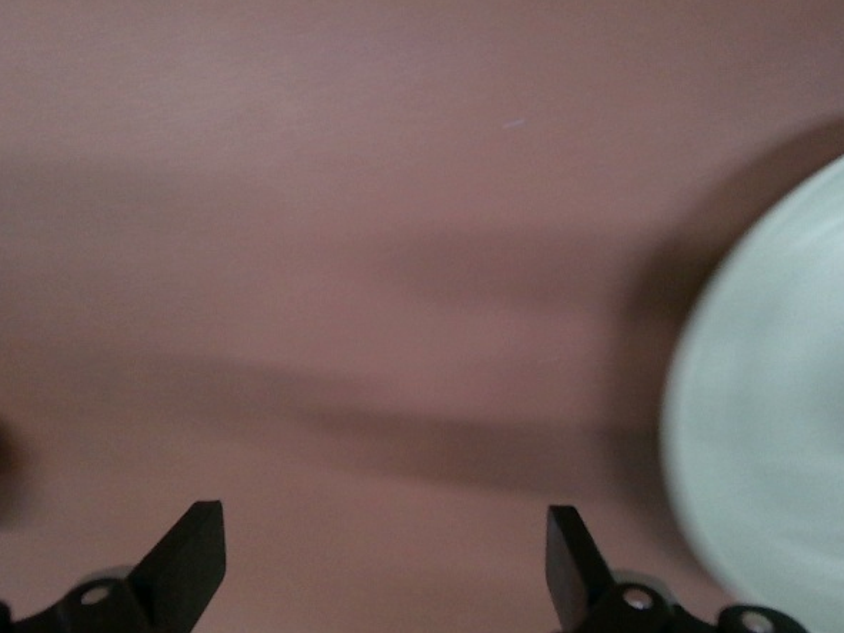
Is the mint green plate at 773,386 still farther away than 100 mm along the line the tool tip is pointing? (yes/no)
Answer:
no
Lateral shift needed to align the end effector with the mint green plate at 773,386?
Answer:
157 mm to the right
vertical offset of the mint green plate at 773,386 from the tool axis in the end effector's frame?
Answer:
22 mm up
